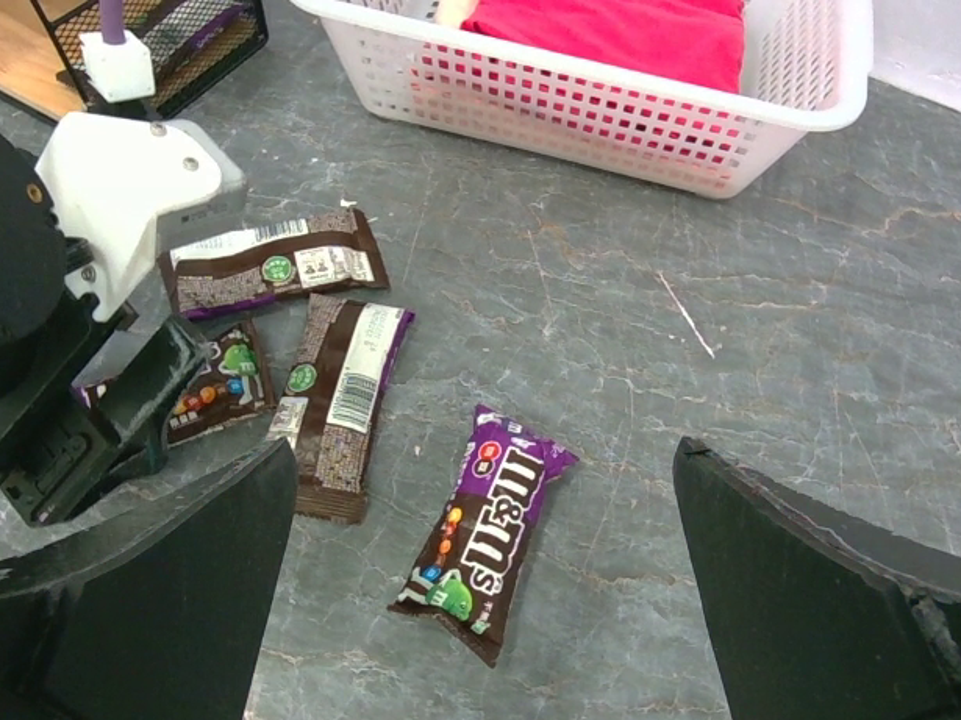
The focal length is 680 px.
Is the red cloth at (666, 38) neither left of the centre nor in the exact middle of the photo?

Yes.

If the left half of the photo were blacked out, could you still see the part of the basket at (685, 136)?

Yes.

